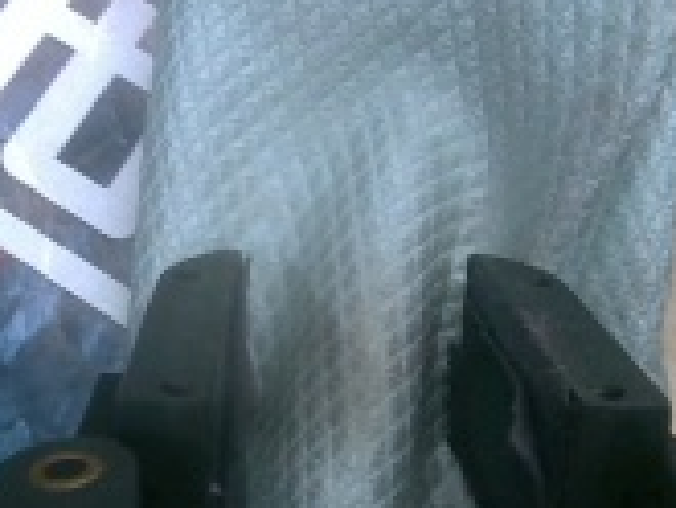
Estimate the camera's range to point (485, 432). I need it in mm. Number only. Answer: 85
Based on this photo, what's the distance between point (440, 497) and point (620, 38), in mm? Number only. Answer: 51
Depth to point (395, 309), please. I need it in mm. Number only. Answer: 94
